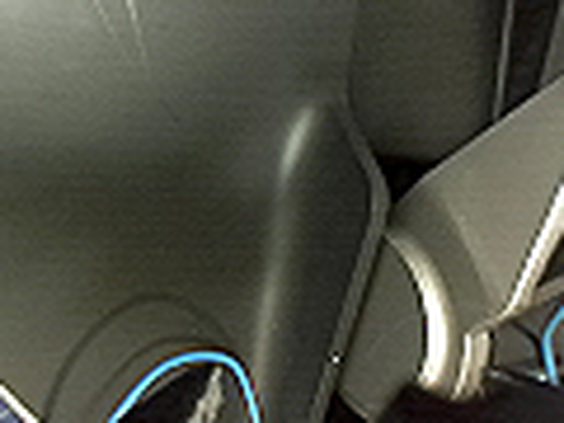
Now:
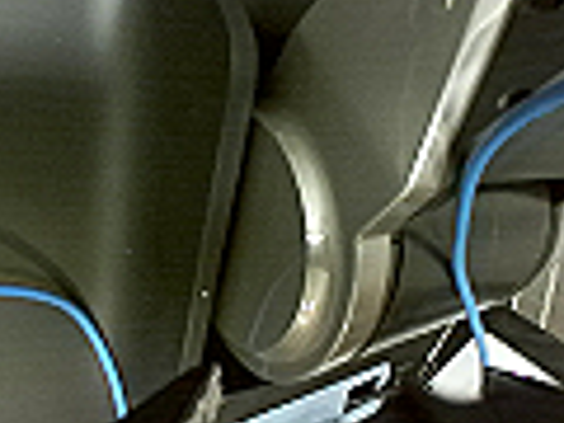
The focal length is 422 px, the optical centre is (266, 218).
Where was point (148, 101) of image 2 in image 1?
[304, 222]
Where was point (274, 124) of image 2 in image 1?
[400, 244]
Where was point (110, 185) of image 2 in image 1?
[270, 278]
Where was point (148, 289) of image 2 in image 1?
[289, 353]
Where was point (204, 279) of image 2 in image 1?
[338, 347]
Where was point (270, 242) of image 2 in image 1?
[394, 327]
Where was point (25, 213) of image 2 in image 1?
[216, 300]
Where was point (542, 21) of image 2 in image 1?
out of view
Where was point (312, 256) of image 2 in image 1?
[433, 344]
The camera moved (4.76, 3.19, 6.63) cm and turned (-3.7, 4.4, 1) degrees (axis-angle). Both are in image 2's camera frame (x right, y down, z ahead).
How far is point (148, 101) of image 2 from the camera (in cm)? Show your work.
In image 1: (304, 222)
Lens distortion: small
With the camera's turn undone = (304, 222) rotated by (3.7, -4.4, -1) degrees = (271, 194)
Parallax in x = 271 - 148 = 123 px
Pixels from centre = 271 - 266 = 5 px
Depth = (focal length · move right - pixels from centre · move ahead) / parallax = (422 · 4.76 - 5 · 6.63) / 123 = (2008.72 - 33.15) / 123 = 1975.57 / 123 = 16.1 cm
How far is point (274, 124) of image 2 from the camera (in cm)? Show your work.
In image 1: (400, 244)
Lens distortion: small
With the camera's turn undone = (400, 244) rotated by (3.7, -4.4, -1) degrees = (365, 214)
Parallax in x = 365 - 274 = 91 px
Pixels from centre = 365 - 266 = 99 px
Depth = (focal length · move right - pixels from centre · move ahead) / parallax = (422 · 4.76 - 99 · 6.63) / 91 = (2008.72 - 656.37) / 91 = 1352.35 / 91 = 14.9 cm
